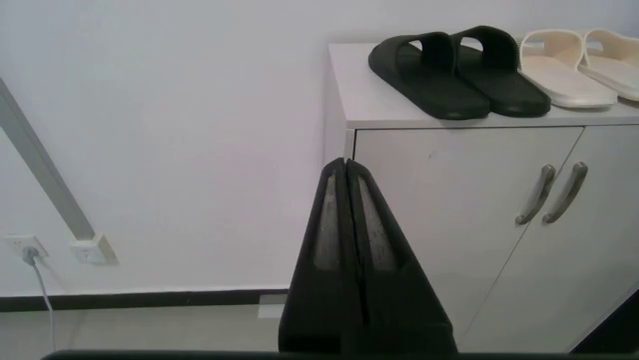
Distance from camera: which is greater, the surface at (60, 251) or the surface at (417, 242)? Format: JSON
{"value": "surface at (60, 251)"}
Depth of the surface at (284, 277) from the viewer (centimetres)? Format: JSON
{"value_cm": 88.3}
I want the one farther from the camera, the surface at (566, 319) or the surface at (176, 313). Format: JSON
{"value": "surface at (176, 313)"}
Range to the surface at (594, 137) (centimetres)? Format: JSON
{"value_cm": 34.2}
